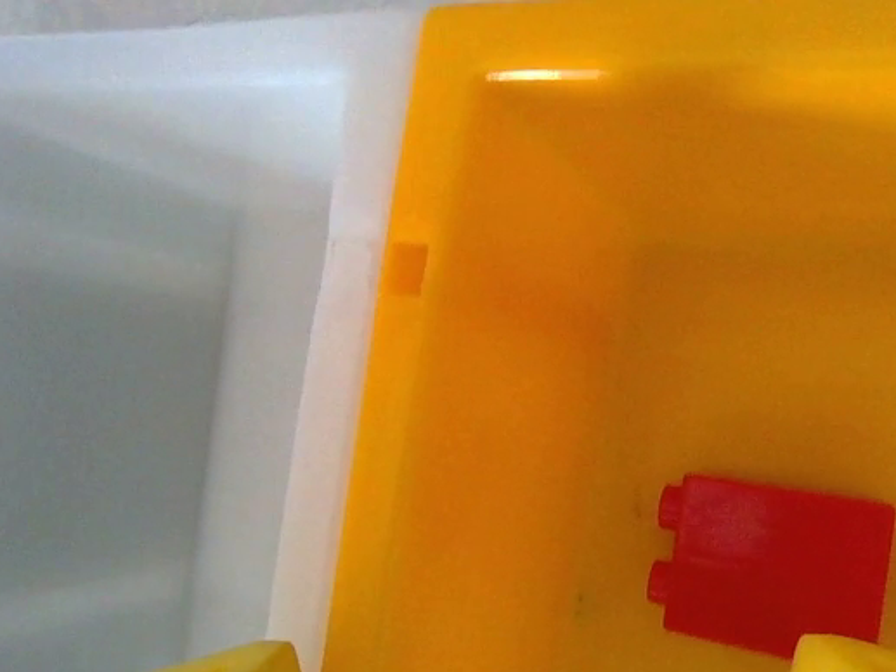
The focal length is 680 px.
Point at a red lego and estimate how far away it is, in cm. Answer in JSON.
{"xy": [770, 567], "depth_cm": 13.0}
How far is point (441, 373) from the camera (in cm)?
9.9
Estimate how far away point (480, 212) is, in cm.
9.9
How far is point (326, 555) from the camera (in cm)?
9.7
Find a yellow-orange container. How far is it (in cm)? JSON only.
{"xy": [754, 241], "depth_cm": 13.8}
